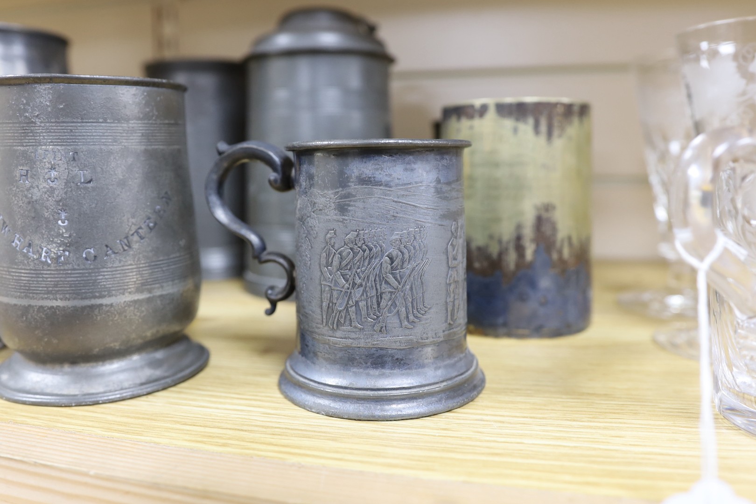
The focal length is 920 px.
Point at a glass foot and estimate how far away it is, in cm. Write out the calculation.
Location: (660, 303)
Opposite edges: (617, 300), (695, 305)
Apparent size = sqrt((695 - 617)^2 + (305 - 300)^2) = 78 px
Physical size: about 4.8 cm
Distance from the camera = focal length * physical size / apparent size = 920 * 4.8 / 78 = 56.6 cm
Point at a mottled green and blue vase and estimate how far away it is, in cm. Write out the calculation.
Location: (525, 214)
Opposite edges: (519, 98), (535, 336)
Apparent size = sqrt((535 - 519)^2 + (336 - 98)^2) = 239 px
Physical size: about 12.9 cm
Distance from the camera = focal length * physical size / apparent size = 920 * 12.9 / 239 = 49.7 cm
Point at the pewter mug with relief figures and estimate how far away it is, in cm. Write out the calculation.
Location: (369, 275)
Opposite edges: (336, 141), (406, 418)
Apparent size = sqrt((406 - 336)^2 + (418 - 141)^2) = 286 px
Physical size: about 12.6 cm
Distance from the camera = focal length * physical size / apparent size = 920 * 12.6 / 286 = 40.5 cm
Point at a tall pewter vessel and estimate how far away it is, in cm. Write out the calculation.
Location: (310, 106)
Opposite edges: (246, 287), (342, 10)
Apparent size = sqrt((342 - 246)^2 + (287 - 10)^2) = 293 px
Physical size: about 18.0 cm
Distance from the camera = focal length * physical size / apparent size = 920 * 18.0 / 293 = 56.5 cm
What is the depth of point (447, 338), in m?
0.414
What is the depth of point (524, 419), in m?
0.400
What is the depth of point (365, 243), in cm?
39.8
